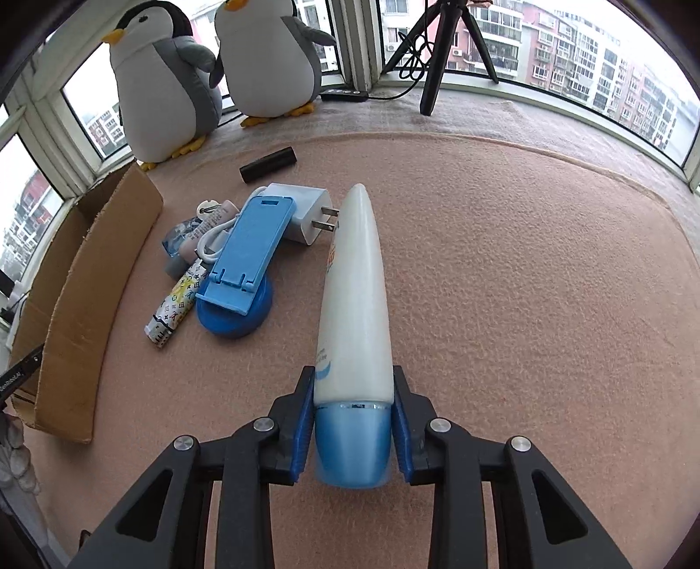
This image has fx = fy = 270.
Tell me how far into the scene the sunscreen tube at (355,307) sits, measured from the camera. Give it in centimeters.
11.1
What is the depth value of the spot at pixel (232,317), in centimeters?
13.9
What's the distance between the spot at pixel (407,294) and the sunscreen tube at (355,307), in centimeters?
4.7
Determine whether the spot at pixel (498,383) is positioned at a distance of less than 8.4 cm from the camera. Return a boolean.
false
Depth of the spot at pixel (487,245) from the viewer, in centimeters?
15.5
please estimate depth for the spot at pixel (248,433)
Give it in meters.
0.071
